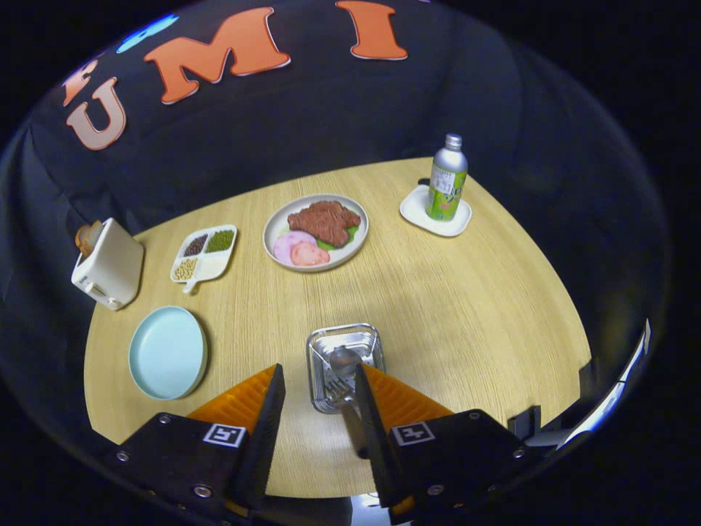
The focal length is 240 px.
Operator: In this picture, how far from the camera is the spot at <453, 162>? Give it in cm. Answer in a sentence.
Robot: From the lens, the spot at <453, 162> is about 32.9cm away.
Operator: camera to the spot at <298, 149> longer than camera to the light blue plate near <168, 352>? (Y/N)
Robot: Y
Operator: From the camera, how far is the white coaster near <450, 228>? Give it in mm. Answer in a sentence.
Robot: Measured from the camera, the white coaster near <450, 228> is 452mm away.
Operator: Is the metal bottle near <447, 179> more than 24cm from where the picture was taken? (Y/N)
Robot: Y
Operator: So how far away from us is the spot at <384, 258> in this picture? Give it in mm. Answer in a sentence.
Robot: The camera is separated from the spot at <384, 258> by 426mm.
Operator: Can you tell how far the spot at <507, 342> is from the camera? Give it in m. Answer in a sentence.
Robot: From the lens, the spot at <507, 342> is about 0.300m away.
